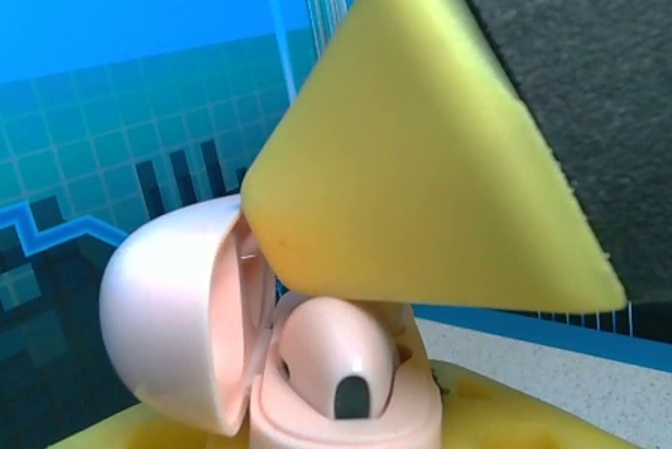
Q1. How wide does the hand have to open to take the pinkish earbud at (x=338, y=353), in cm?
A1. 1.2 cm

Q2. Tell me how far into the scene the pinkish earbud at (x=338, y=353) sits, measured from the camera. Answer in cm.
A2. 5.6 cm

